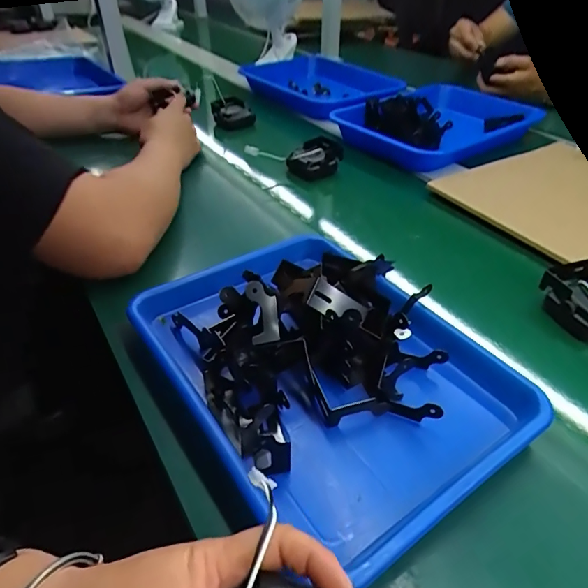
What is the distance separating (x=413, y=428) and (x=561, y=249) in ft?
1.306

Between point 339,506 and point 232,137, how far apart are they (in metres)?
0.832

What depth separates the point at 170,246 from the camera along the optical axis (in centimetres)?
60.1

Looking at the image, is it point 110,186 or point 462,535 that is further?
point 110,186

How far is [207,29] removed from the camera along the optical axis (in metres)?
1.819

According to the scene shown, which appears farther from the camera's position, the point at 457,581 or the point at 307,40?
the point at 307,40

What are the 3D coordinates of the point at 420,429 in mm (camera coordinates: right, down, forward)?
(102, 110, 370)

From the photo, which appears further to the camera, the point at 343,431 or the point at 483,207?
the point at 483,207

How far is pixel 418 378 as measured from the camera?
420mm

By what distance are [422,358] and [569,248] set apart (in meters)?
0.351

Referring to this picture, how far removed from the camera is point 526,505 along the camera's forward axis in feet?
1.089

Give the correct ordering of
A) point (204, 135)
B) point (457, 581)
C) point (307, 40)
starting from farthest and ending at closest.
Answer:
point (204, 135) > point (307, 40) > point (457, 581)

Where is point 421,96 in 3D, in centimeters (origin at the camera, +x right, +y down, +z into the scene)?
(26.4, -40.9, 94.8)

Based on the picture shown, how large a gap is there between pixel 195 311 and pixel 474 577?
1.141ft

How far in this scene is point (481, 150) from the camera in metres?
0.785

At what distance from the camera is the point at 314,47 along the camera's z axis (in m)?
1.331

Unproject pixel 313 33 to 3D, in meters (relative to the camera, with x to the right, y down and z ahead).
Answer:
(0.054, -0.740, 1.296)

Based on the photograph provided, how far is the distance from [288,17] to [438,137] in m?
0.550

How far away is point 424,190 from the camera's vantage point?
711mm

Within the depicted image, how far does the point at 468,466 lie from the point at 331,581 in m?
0.170

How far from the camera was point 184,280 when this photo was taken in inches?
18.90

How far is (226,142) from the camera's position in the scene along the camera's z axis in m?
0.987

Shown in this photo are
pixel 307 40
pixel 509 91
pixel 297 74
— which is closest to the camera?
pixel 509 91
